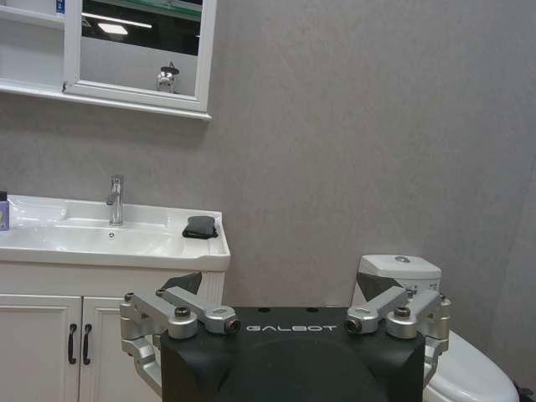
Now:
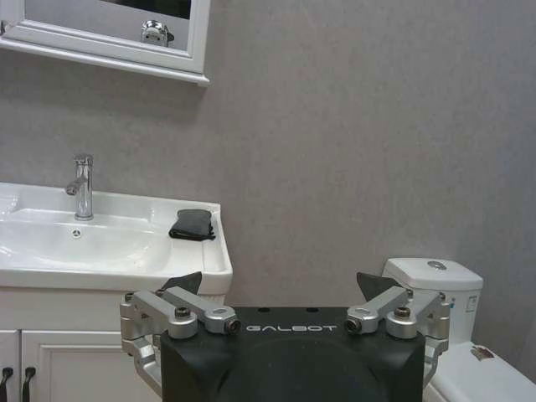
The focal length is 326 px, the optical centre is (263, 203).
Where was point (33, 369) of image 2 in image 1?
[90, 326]
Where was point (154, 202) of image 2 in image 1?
[169, 211]
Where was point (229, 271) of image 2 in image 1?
[228, 254]
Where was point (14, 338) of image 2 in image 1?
[78, 302]
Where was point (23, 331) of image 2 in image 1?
[84, 297]
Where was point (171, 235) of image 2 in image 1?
[184, 235]
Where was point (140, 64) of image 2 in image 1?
[160, 107]
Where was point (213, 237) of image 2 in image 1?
[216, 235]
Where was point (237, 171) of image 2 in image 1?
[234, 185]
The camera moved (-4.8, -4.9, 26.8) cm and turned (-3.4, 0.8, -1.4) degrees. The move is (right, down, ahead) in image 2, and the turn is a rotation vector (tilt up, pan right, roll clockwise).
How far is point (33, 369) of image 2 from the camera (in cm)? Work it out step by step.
In image 1: (90, 326)
Lens distortion: small
With the camera's turn undone = (90, 326) rotated by (3.4, -0.8, 1.4) degrees = (85, 301)
Shift in y = 301 - 369 = -68 px
Pixels from centre = 301 - 203 = 98 px
Depth = (focal length * move down - pixels from centre * move ahead) / shift = (326 * (-4.9) - 98 * 26.8) / (-68) = (-1597.4 - 2626.4) / (-68) = -4223.8 / (-68) = 62.1 cm
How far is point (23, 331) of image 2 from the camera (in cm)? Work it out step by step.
In image 1: (84, 297)
Lens distortion: small
With the camera's turn undone = (84, 297) rotated by (3.4, -0.8, 1.4) degrees = (79, 273)
Shift in y = 273 - 331 = -58 px
Pixels from centre = 273 - 203 = 70 px
Depth = (focal length * move down - pixels from centre * move ahead) / shift = (326 * (-4.9) - 70 * 26.8) / (-58) = (-1597.4 - 1876) / (-58) = -3473.4 / (-58) = 59.9 cm
